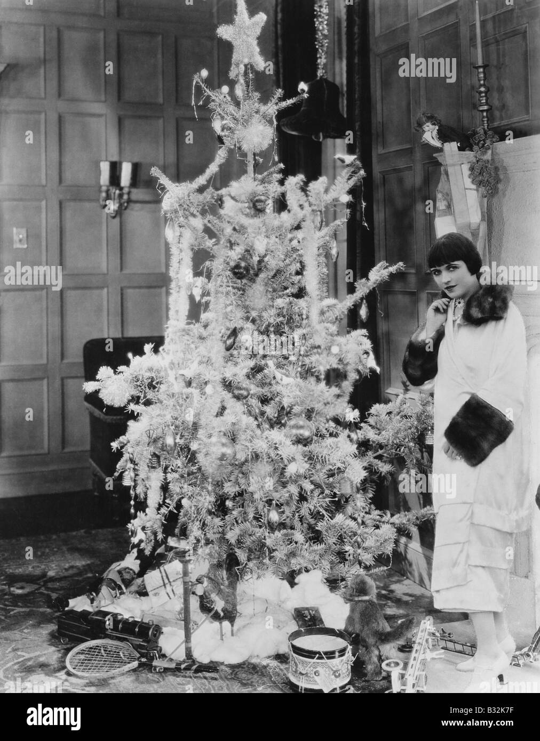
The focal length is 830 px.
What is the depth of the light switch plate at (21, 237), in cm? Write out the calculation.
Opposite edges: (20, 227), (20, 249)
True span ~ 15.0 cm
Apparent span = 249 - 227 = 22 px
Depth = focal length * true span / apparent span = 830 * 15.0 / 22 = 565.9 cm
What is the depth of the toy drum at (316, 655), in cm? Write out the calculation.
Opposite edges: (323, 626), (323, 692)
True span ~ 23.7 cm
Apparent span = 692 - 626 = 66 px
Depth = focal length * true span / apparent span = 830 * 23.7 / 66 = 298.0 cm
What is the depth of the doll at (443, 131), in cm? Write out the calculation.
Opposite edges: (417, 118), (469, 149)
True span ~ 24.5 cm
Apparent span = sqrt((469 - 417)**2 + (149 - 118)**2) = 61 px
Depth = focal length * true span / apparent span = 830 * 24.5 / 61 = 333.4 cm
